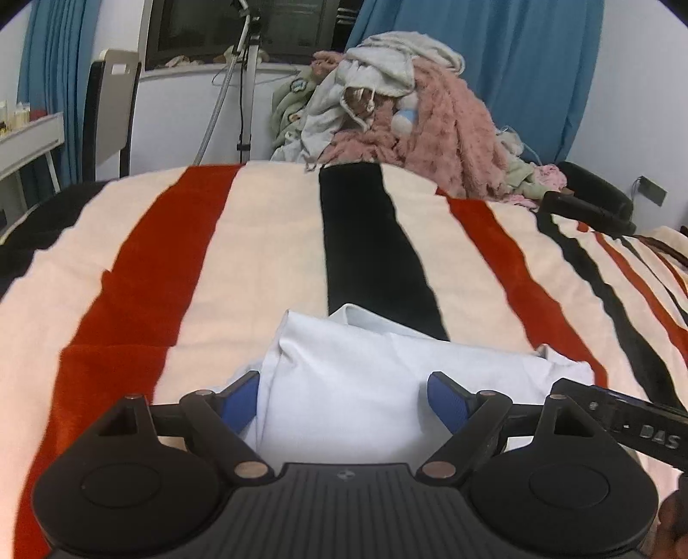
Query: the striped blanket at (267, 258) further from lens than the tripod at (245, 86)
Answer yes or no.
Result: No
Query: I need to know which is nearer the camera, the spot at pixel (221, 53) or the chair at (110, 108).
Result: The chair at (110, 108)
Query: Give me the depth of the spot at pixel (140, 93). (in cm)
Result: Approximately 103 centimetres
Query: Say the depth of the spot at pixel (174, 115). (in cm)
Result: Approximately 115 centimetres
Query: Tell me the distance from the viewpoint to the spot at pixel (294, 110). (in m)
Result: Approximately 1.05 metres
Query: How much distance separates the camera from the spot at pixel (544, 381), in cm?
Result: Approximately 19 centimetres
